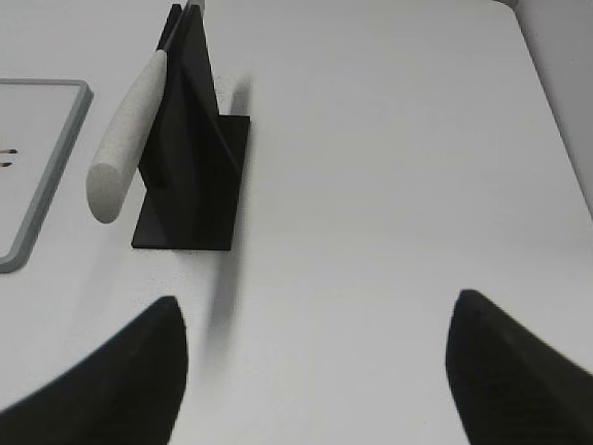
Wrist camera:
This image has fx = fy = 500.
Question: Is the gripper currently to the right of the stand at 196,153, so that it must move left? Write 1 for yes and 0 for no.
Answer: 1

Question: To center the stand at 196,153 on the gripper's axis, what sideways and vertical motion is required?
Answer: left: 93 mm, down: 39 mm

